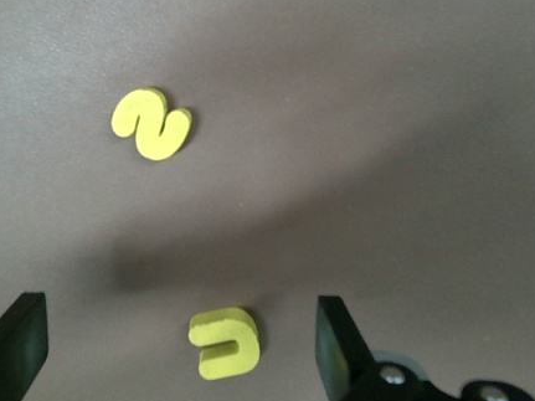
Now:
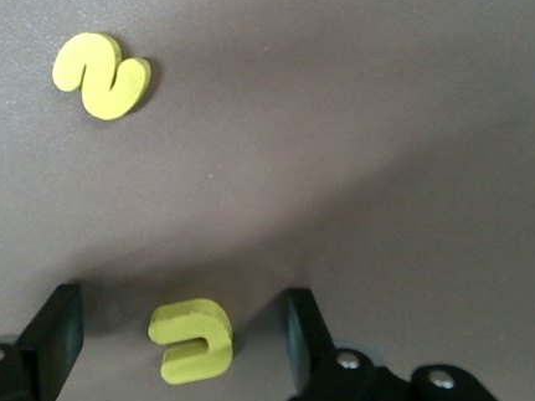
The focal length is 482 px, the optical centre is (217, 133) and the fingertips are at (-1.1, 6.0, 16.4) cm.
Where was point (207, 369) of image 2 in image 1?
[238, 367]
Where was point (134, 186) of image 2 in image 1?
[177, 213]
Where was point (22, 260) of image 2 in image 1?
[80, 275]
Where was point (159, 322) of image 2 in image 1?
[197, 327]
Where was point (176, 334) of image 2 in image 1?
[212, 337]
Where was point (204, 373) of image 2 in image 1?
[235, 370]
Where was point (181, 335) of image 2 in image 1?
[216, 338]
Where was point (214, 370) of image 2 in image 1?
[243, 368]
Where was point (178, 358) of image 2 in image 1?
[213, 357]
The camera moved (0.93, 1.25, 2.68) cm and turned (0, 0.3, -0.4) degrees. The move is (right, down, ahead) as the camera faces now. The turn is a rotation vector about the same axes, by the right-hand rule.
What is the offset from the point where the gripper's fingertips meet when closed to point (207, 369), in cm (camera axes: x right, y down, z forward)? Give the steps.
Same point in image 1: (238, 367)
Lens distortion: small
Without the rotation = (238, 367) rotated by (0, -0.3, 0.4) degrees = (234, 367)
Disparity in x = 234 − 207 = 27 px
Pixels from centre = 234 − 217 = 17 px
Depth = (focal length × move right − pixels from centre × move ahead) ÷ disparity = (482 × 0.93 − 17 × 2.68) ÷ 27 = (448.26 − 45.56) ÷ 27 = 402.7 ÷ 27 = 14.9 cm
Right of the camera = (x − centre x) × depth ÷ focal length = (207 − 217) × 14.9 ÷ 482 = -0.3 cm
Down from the camera = (y − centre y) × depth ÷ focal length = (369 − 133) × 14.9 ÷ 482 = 7.3 cm
From the fingertips = (right, down, depth) − fingertips = (-0.3, 7.3, 14.9) − (-1.1, 6.0, 16.4) = (0.8, 1.3, -1.5) cm
Would the fingertips close on that exact spot? maybe
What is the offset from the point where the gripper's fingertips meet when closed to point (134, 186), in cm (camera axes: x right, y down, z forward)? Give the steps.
Same point in image 1: (177, 213)
Lens distortion: small
Without the rotation = (177, 213) rotated by (0, -0.3, 0.4) degrees = (174, 213)
Disparity in x = 174 − 134 = 40 px
Pixels from centre = 174 − 217 = -43 px
Depth = (focal length × move right − pixels from centre × move ahead) ÷ disparity = (482 × 0.93 − (-43) × 2.68) ÷ 40 = (448.26 − (-115.24)) ÷ 40 = 563.5 ÷ 40 = 14.1 cm
Right of the camera = (x − centre x) × depth ÷ focal length = (134 − 217) × 14.1 ÷ 482 = -2.4 cm
Down from the camera = (y − centre y) × depth ÷ focal length = (186 − 133) × 14.1 ÷ 482 = 1.6 cm
From the fingertips = (right, down, depth) − fingertips = (-2.4, 1.6, 14.1) − (-1.1, 6.0, 16.4) = (-1.3, -4.4, -2.3) cm
Would the fingertips close on that exact spot? no
